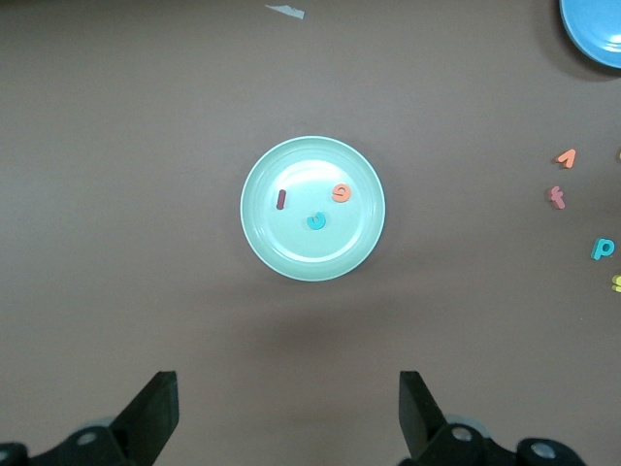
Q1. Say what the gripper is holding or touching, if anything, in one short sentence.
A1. The gripper is open and isn't holding or touching anything.

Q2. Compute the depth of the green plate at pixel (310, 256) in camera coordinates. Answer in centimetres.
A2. Around 53.5 cm.

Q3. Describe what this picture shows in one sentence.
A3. A mint-green plate with three small colourful letter-shaped pieces on it sits on a plain grey-brown surface, with more such pieces and part of a blue plate to the right and two black gripper fingers at the bottom.

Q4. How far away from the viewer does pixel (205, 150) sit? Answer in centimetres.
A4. Around 52.7 cm.

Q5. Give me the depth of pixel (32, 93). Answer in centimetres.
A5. Around 51.9 cm.

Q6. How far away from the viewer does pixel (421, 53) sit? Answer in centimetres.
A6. Around 50.9 cm.

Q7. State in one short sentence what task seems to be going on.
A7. It looks like small letter-shaped pieces are being moved onto or off a plate, though the photo doesn't show which.

